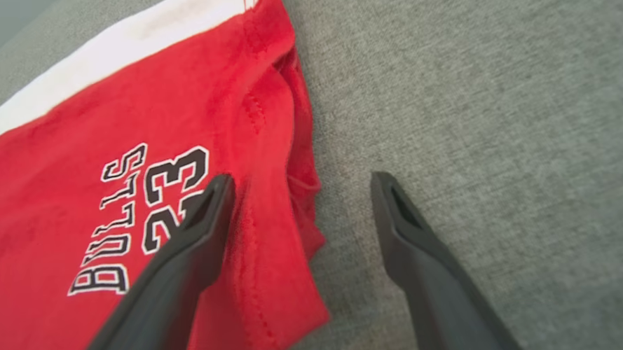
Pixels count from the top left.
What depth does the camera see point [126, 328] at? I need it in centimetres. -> 6.1 cm
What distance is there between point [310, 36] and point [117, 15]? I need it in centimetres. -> 14.1 cm
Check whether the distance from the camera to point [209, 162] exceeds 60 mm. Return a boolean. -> true
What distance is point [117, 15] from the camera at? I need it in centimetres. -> 19.5 cm
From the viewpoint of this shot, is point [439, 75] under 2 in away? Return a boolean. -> false
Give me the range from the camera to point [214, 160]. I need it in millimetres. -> 115 mm
